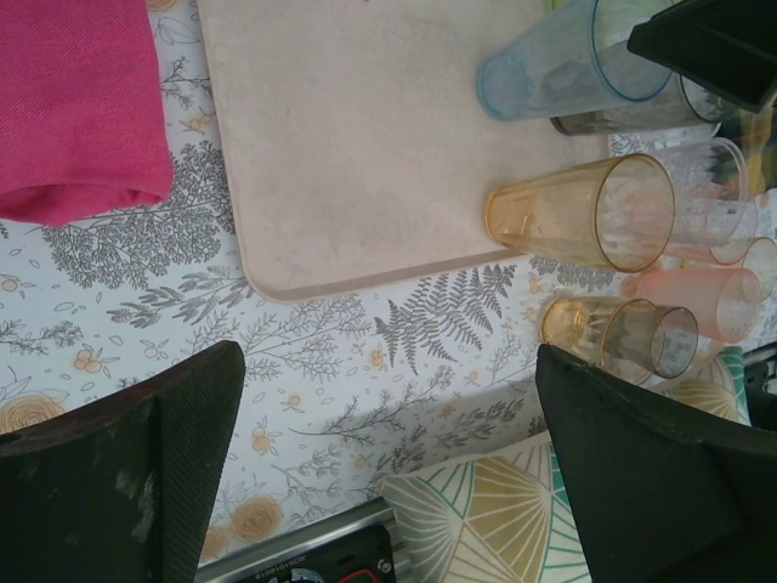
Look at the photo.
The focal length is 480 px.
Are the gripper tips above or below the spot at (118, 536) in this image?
above
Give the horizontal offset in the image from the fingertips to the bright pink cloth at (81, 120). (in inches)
left: 7.0 inches
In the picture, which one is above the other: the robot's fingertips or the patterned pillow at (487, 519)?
the robot's fingertips
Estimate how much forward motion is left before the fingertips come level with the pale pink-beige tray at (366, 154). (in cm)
25.3 centimetres
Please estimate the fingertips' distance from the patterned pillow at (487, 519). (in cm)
27.4 centimetres
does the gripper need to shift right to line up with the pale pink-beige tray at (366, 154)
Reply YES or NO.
NO
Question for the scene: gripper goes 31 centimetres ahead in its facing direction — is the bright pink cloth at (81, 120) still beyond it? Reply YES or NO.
NO
